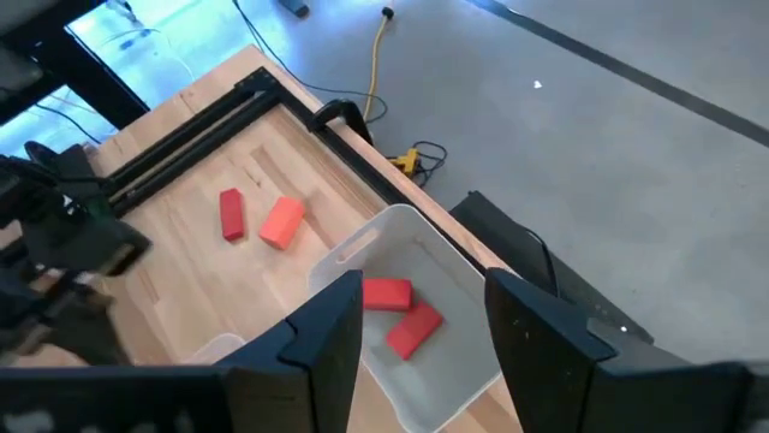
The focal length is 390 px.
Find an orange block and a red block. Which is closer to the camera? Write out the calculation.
Orange block: at (286, 214), depth ≈ 50.6 cm
Red block: at (423, 319), depth ≈ 42.3 cm
Compare the depths: 42.3 < 50.6
Answer: red block
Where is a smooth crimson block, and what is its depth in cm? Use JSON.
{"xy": [231, 197], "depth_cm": 55.2}
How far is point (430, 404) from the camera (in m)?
0.397
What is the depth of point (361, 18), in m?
2.184
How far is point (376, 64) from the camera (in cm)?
195.0
